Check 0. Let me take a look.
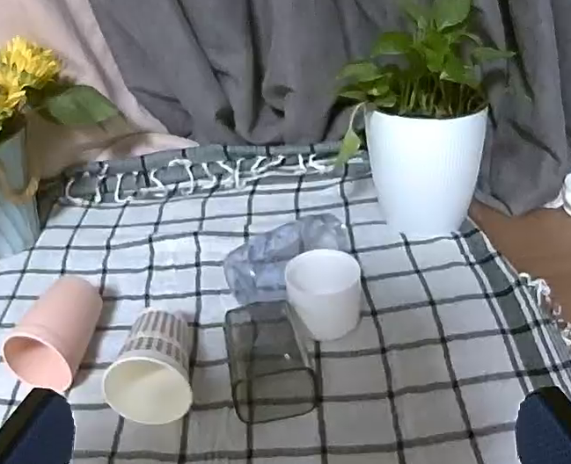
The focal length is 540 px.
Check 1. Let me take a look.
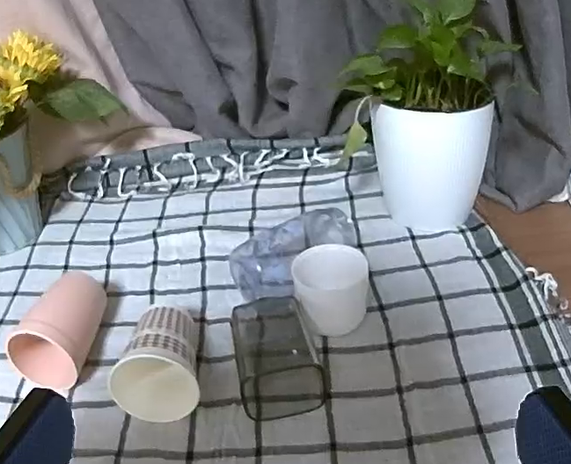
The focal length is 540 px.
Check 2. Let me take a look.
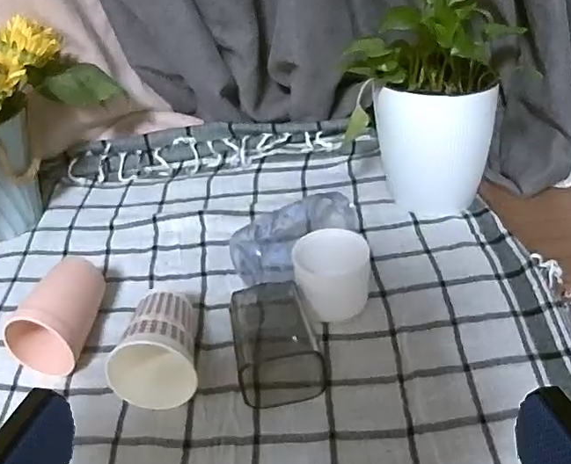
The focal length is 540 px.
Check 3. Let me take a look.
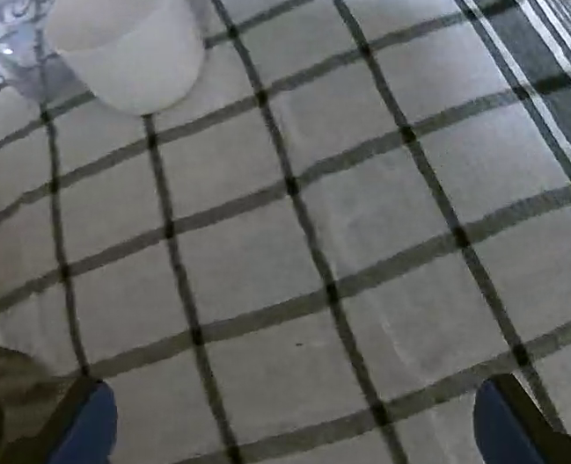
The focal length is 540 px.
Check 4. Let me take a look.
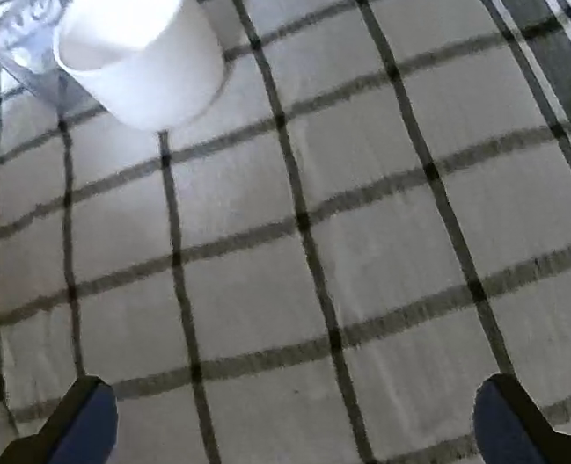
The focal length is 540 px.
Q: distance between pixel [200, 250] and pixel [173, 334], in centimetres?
about 3.9cm
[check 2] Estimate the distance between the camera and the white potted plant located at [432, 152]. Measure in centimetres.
about 55.5cm
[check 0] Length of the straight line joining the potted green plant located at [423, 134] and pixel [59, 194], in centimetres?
about 54.1cm
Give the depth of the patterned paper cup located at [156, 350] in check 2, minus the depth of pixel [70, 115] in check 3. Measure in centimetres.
11.5cm
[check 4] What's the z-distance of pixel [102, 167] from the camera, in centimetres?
about 27.3cm
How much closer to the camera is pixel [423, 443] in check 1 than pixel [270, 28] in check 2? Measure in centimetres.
27.9cm
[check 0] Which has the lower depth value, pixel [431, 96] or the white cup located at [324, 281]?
the white cup located at [324, 281]
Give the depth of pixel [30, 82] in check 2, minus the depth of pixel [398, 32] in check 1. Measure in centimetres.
12.2cm
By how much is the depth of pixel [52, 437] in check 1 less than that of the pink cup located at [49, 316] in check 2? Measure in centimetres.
34.0cm
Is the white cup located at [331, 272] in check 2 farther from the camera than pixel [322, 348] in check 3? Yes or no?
yes
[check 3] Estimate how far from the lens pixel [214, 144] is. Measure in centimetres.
about 25.9cm
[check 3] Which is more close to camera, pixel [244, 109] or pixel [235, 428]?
pixel [235, 428]
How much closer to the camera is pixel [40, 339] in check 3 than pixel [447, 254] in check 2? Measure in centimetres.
31.0cm
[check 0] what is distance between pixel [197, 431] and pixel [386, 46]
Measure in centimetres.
about 40.0cm
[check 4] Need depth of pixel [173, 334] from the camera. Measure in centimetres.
about 22.6cm
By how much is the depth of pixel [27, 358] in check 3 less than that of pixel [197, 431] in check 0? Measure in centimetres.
19.0cm
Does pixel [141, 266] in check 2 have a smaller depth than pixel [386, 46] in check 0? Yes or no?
no
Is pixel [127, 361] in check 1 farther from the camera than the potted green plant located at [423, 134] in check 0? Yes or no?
no
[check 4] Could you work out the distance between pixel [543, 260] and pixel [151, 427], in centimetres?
about 17.3cm
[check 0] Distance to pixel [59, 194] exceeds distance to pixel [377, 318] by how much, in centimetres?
about 25.4cm
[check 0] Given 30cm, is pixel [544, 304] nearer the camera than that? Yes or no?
no
